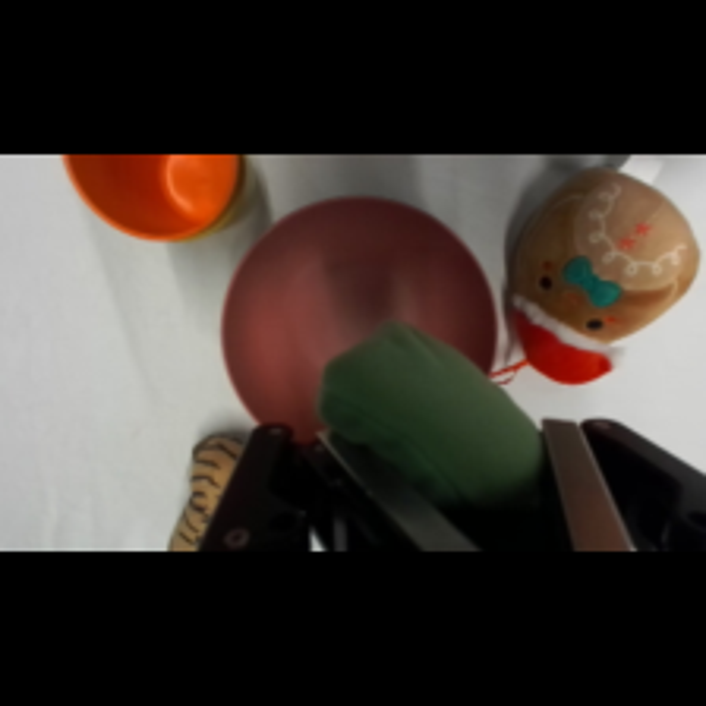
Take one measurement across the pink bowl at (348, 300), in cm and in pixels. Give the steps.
Physical size ≈ 16.7 cm
Edges: (225, 355), (472, 258)
Size in pixels = √((472 − 225)² + (355 − 258)²) = 265 px
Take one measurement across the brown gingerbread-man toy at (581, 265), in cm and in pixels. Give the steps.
Physical size ≈ 9.3 cm
Edges: (534, 220), (643, 325)
Size in pixels = √((643 − 534)² + (325 − 220)²) = 151 px
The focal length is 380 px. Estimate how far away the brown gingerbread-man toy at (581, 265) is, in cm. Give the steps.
Depth = focal length × physical size ÷ size in pixels = 380 × 9.3 ÷ 151 = 23.4 cm
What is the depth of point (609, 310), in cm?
23.0
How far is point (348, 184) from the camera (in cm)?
27.4
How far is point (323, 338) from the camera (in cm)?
29.5
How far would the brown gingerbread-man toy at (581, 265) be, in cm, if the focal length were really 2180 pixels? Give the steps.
Depth = focal length × physical size ÷ size in pixels = 2180 × 9.3 ÷ 151 = 134.3 cm
